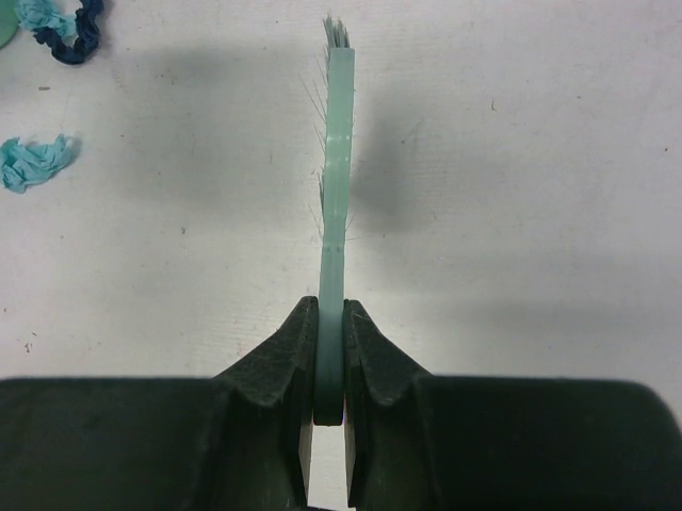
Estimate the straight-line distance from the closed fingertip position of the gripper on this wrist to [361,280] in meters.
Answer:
0.167

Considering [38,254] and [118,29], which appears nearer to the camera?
[118,29]

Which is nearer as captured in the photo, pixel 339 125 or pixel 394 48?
pixel 339 125

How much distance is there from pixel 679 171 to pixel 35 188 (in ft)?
1.658

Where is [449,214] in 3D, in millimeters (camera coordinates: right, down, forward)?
(79, -28, 299)

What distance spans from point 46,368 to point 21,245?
117 mm

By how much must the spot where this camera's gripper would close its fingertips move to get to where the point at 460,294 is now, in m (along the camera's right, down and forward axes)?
(0.090, 0.010, 0.151)

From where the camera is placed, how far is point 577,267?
282 mm

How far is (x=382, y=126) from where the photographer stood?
305mm

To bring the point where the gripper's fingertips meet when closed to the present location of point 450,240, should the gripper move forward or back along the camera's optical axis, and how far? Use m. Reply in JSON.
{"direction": "forward", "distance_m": 0.150}

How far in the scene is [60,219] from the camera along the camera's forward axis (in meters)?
0.372

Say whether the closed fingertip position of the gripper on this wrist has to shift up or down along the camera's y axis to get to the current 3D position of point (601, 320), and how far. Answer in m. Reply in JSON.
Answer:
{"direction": "down", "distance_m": 0.027}

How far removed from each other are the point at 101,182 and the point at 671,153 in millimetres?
429

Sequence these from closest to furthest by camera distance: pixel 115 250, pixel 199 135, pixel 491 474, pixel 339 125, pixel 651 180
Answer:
pixel 491 474 → pixel 339 125 → pixel 651 180 → pixel 199 135 → pixel 115 250

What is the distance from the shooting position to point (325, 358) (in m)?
0.126

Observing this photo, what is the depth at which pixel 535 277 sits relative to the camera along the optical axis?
0.288m

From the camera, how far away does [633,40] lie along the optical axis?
26.7 centimetres

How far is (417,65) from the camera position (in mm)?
297

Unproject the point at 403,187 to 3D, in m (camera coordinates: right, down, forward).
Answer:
(0.047, -0.048, 0.305)

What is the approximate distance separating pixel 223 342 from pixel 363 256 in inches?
5.40

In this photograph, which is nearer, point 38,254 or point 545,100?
point 545,100

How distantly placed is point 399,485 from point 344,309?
0.081 m

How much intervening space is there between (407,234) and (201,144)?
18.0cm

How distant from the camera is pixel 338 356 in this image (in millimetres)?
126

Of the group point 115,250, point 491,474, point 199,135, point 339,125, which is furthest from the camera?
point 115,250

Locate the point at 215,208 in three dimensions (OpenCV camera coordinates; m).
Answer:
(-0.099, -0.037, 0.338)

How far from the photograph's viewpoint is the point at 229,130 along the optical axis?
1.088 feet
